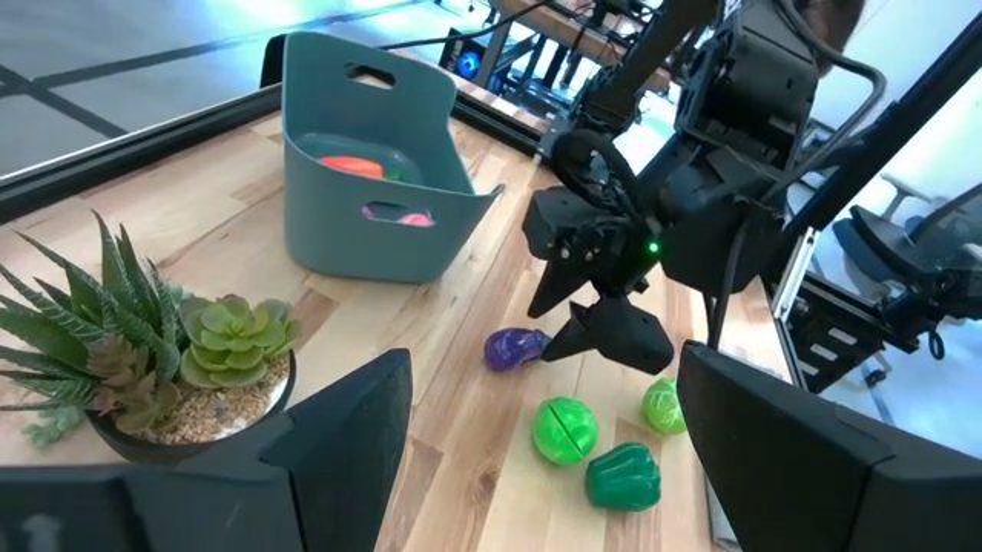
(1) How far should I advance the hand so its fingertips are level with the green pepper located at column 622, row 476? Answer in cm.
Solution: Close to 19.8 cm.
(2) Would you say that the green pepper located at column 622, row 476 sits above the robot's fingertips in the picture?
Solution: No.
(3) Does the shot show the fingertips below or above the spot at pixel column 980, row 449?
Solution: In the shot, the fingertips are above the spot at pixel column 980, row 449.
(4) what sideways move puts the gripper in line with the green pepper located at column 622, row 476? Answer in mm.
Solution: It's 82 mm to the right.
